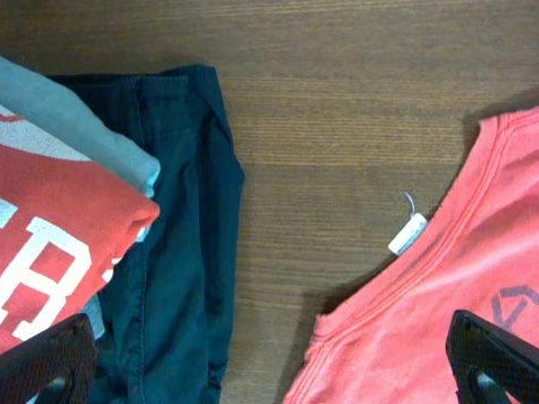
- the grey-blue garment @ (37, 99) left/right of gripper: left
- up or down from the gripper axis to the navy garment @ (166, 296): down
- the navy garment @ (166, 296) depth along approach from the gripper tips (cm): 11
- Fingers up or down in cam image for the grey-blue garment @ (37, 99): up
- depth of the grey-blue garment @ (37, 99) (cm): 21
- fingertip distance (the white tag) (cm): 19
